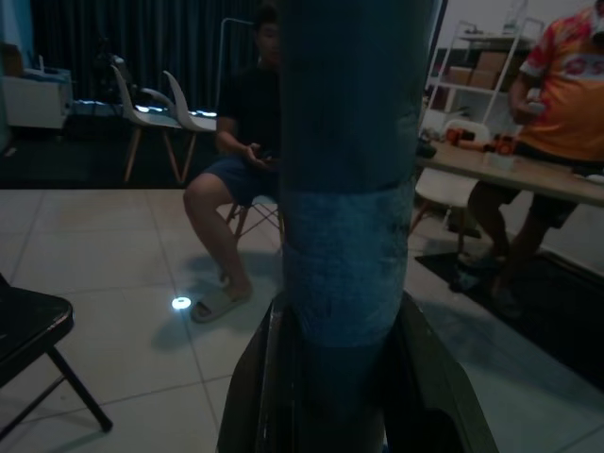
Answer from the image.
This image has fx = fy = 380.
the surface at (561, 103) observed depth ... 138.2 cm
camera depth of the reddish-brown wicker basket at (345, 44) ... no reddish-brown wicker basket visible
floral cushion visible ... no
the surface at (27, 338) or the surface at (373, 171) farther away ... the surface at (27, 338)
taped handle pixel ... (344, 189)
